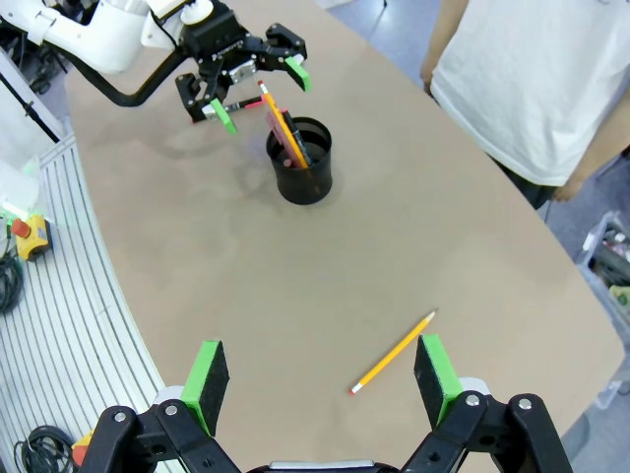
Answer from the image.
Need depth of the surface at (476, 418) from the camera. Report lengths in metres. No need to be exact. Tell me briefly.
About 0.08 m.
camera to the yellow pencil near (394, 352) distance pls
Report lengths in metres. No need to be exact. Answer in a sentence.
It's roughly 0.43 m from the lens.
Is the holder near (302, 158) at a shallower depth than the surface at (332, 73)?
Yes.
